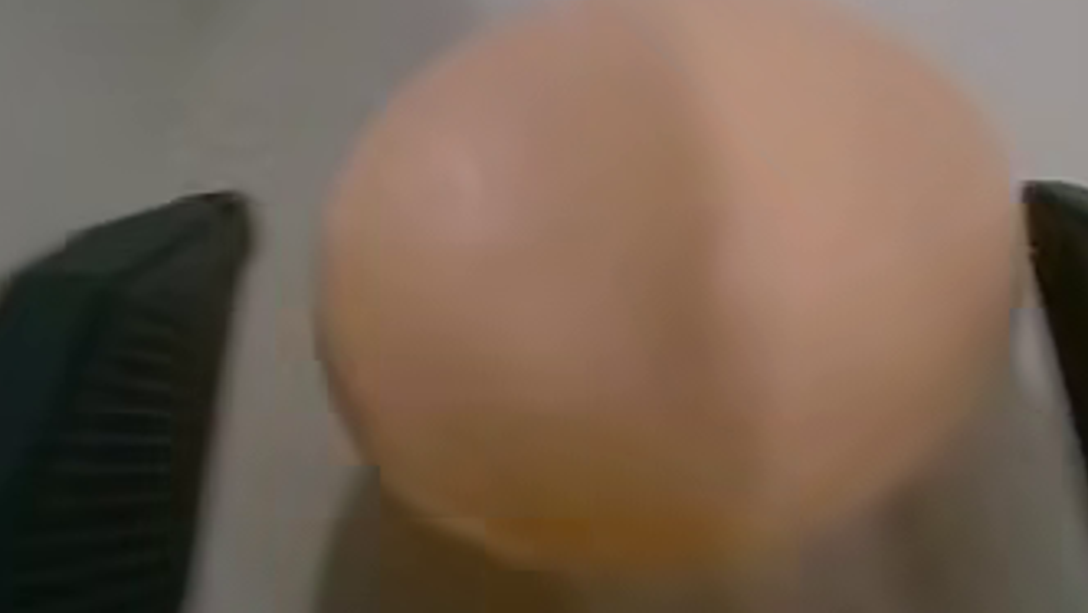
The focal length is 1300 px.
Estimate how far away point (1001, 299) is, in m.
0.09
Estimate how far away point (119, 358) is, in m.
0.07
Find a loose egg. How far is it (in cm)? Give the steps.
Pixel: (676, 263)
Endpoints: (319, 278), (1020, 278)
Size in pixels = 1020 − 319 = 701 px
Actual size ≈ 5.0 cm
Depth = focal length × actual size / size in pixels = 1300 × 5.0 / 701 = 9.3 cm
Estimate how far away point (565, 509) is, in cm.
8.5
